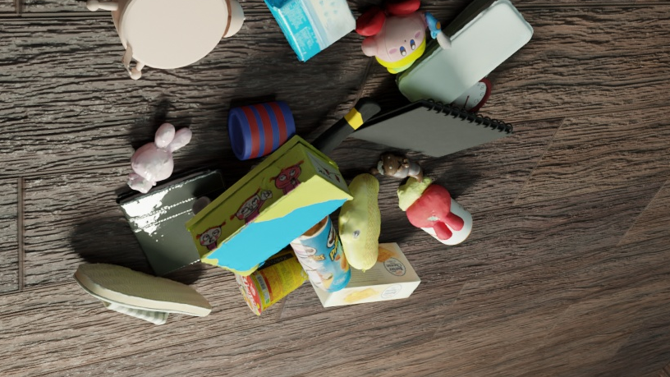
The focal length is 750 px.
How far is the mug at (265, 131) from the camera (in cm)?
109.5
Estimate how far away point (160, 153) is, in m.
1.03
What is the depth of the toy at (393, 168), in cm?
131.5
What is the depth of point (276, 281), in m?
1.30
